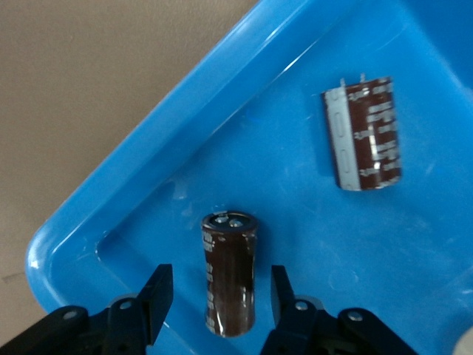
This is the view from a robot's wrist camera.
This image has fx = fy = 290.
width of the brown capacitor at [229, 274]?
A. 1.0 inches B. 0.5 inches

A.

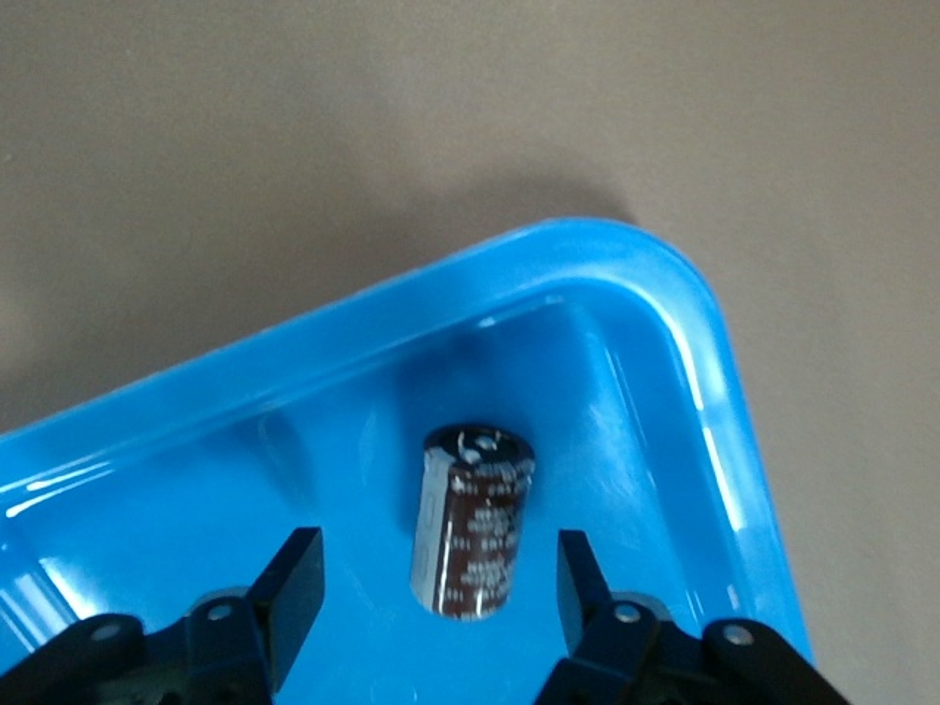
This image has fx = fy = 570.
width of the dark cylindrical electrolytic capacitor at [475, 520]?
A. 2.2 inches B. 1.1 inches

B.

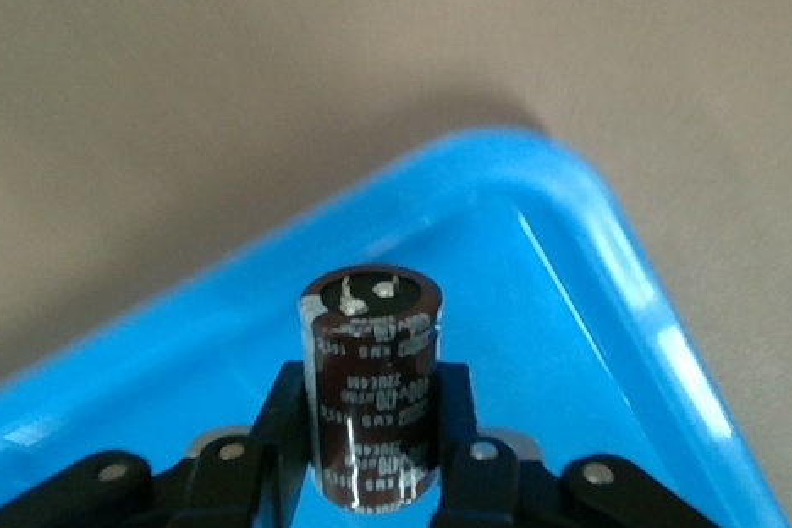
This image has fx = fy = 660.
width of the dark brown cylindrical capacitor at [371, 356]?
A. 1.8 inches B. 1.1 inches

B.

